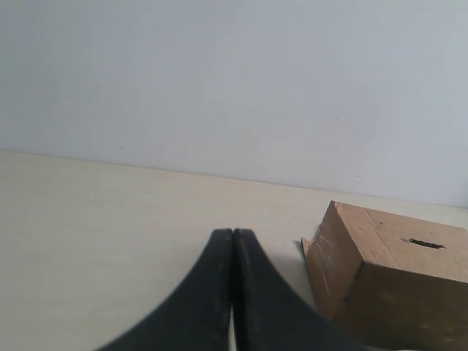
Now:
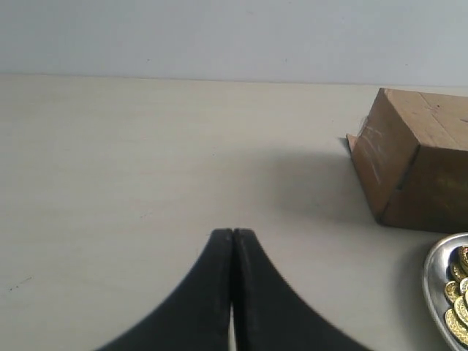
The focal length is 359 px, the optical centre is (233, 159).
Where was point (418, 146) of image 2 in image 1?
[362, 263]
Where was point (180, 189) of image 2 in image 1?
[135, 285]
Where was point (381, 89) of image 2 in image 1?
[332, 202]
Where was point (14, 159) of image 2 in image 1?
out of view
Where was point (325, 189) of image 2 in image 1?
hidden
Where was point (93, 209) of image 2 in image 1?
[39, 302]
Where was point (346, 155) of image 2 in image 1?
[300, 259]
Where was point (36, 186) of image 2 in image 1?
out of view
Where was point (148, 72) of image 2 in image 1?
[118, 159]
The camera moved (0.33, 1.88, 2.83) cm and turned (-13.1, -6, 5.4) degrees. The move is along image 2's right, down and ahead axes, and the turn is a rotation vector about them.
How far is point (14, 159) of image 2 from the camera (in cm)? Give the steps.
In image 1: out of view, so can't triangulate
Depth ≈ 43.9 cm
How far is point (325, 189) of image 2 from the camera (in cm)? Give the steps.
In image 1: hidden, so can't triangulate
Depth ≈ 44.5 cm
